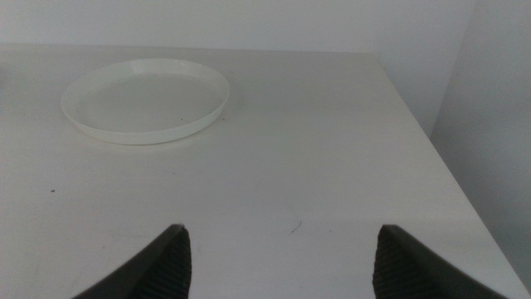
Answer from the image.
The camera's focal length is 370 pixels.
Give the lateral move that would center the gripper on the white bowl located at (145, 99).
left 15.8 centimetres
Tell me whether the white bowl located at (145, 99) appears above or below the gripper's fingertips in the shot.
above
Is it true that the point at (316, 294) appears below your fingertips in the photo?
yes
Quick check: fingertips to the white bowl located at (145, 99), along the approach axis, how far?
approx. 36.0 centimetres
